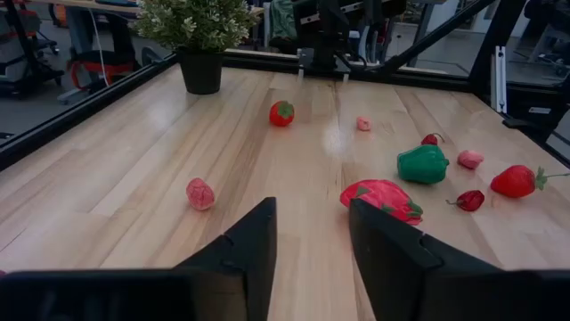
### Tell me how far the end effector's fingertips are from the flattish red toy fruit.
(A) 18.2 cm
(B) 9.0 cm
(A) 18.2 cm

### The green toy pepper: left or right of the hand?
(A) left
(B) right
(B) right

### Moving forward 38 cm along where it's aimed, does the hand stay short of the green toy pepper?
(A) Yes
(B) No
(B) No

